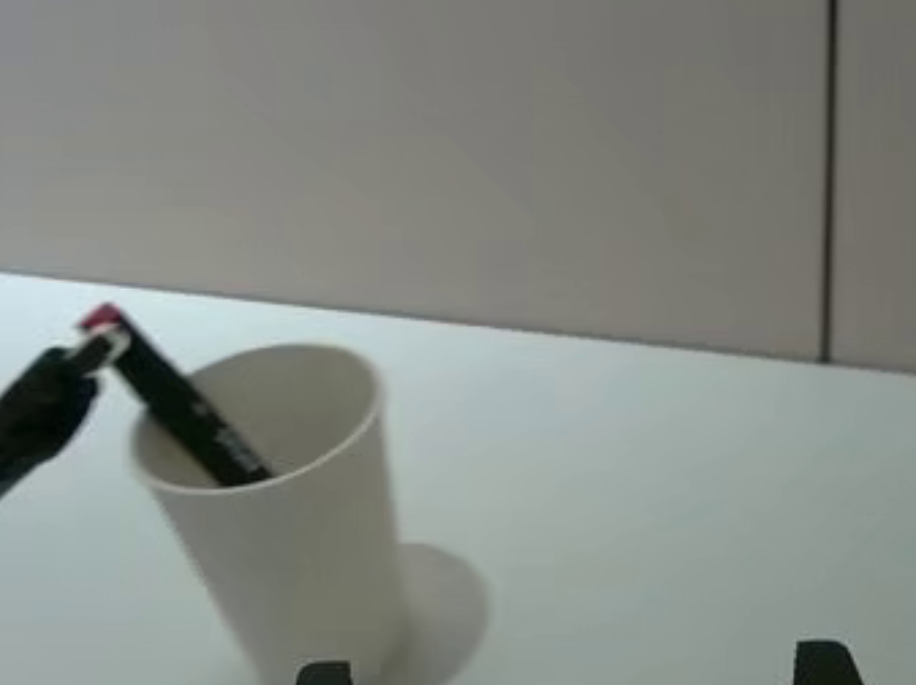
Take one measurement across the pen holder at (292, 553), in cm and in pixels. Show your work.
Physical span ≈ 7.2 cm
Opposite edges: (176, 532), (392, 507)
Span in pixels = √((392 − 176)² + (532 − 507)²) = 217 px
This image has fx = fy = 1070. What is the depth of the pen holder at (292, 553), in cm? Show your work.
Depth = focal length × physical span / span in pixels = 1070 × 7.2 / 217 = 35.5 cm
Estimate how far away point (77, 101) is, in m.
0.640
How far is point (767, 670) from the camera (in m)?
0.400
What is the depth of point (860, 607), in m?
0.420
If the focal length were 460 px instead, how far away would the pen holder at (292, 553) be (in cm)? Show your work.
Depth = focal length × physical span / span in pixels = 460 × 7.2 / 217 = 15.3 cm
